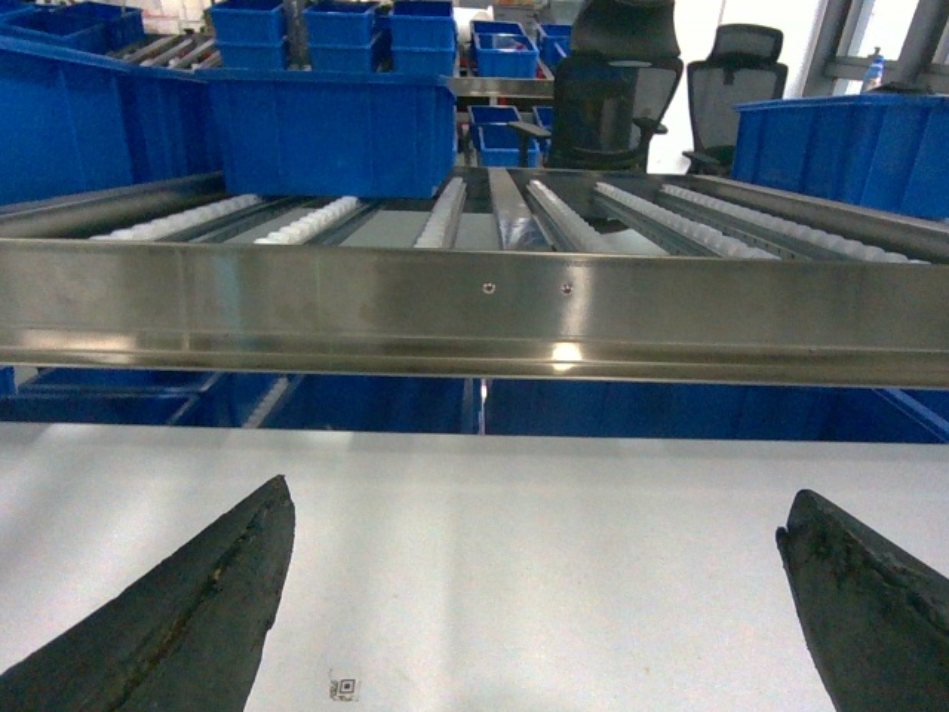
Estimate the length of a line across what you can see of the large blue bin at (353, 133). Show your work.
Physical size ≈ 34.7 cm
Edge pixels: (221, 130), (454, 137)
Apparent size = √((454 - 221)² + (137 - 130)²) = 233 px
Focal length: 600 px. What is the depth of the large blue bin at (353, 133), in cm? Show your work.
Distance = focal length · physical size / apparent size = 600 · 34.7 / 233 = 89.4 cm
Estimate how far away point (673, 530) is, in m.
0.44
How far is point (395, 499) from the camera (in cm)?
45.6
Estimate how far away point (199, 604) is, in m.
0.07
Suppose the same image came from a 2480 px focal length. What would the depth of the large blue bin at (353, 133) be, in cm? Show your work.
Distance = focal length · physical size / apparent size = 2480 · 34.7 / 233 = 369.3 cm
